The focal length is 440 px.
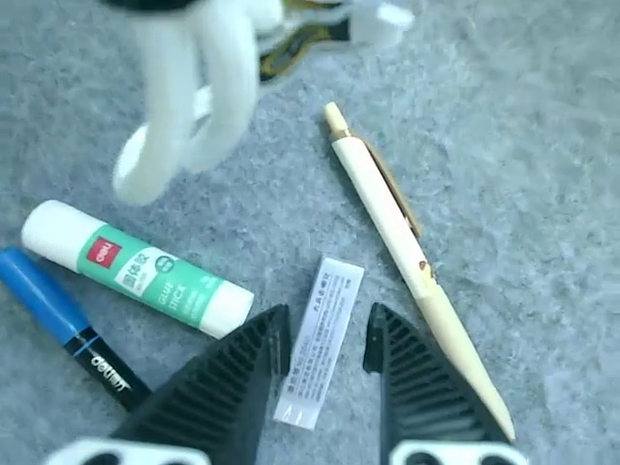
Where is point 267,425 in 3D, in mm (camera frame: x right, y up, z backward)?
(-21, -74, -168)

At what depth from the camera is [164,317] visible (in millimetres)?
168

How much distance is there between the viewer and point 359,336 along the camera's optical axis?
0.168 m

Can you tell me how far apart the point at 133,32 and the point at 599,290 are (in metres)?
0.203

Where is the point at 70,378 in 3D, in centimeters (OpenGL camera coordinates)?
(-9.7, -5.6, -16.9)

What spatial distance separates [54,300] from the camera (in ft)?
0.510

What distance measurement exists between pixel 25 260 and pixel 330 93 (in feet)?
0.415

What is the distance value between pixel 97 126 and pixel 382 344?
0.136 metres

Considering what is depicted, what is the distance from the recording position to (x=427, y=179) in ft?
0.544

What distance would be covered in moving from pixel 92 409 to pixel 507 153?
0.186m

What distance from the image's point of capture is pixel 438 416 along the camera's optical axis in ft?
0.275

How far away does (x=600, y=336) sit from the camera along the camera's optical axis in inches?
6.50

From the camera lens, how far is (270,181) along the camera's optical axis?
0.167 metres

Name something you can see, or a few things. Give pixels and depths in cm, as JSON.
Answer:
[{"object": "little white eraser", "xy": [321, 350], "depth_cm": 15.4}, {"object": "glue stick", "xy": [135, 276], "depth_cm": 15.0}, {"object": "cream pen", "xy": [401, 252], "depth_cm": 15.8}]

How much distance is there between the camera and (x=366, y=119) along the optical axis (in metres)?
0.166
